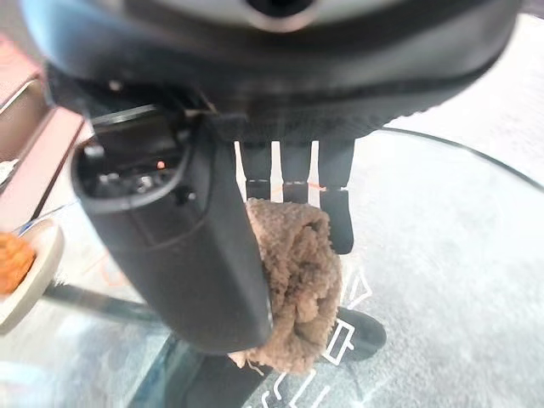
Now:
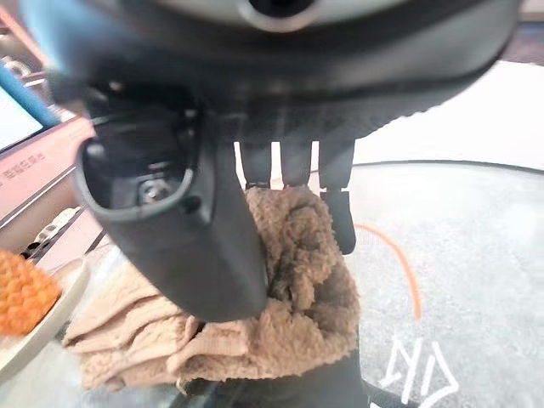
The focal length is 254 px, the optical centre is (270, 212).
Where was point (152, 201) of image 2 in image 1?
moved
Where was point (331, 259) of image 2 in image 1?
moved
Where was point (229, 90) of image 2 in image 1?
on the gripper
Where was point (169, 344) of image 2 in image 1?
hidden
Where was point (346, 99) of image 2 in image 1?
on the gripper
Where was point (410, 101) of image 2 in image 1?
on the gripper
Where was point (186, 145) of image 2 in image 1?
on the gripper
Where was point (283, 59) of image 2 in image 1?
on the gripper
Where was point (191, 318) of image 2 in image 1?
hidden
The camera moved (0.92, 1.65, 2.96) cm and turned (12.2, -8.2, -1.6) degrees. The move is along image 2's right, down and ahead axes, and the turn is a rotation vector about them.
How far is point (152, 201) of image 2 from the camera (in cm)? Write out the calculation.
In image 1: it moved, so can't triangulate
Estimated depth ≈ 4.6 cm
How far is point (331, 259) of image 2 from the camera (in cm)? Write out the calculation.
In image 1: it moved, so can't triangulate
Estimated depth ≈ 9.6 cm
